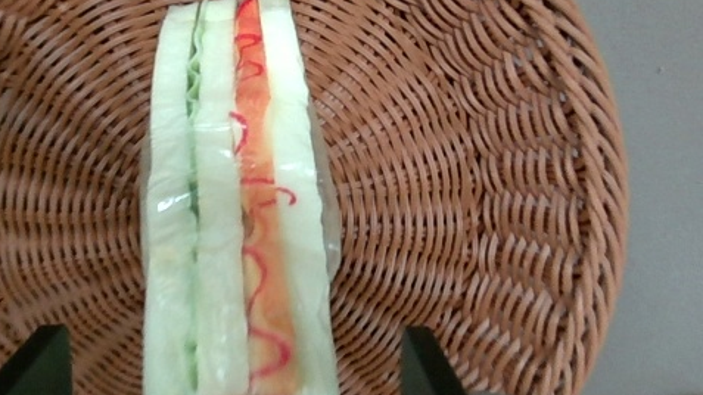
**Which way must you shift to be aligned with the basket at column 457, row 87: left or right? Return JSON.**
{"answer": "right"}

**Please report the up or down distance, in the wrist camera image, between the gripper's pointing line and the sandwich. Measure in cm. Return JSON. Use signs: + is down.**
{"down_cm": -3.3}

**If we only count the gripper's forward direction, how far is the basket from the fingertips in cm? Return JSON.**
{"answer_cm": 8.6}

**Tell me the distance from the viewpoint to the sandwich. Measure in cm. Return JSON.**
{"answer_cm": 15.2}

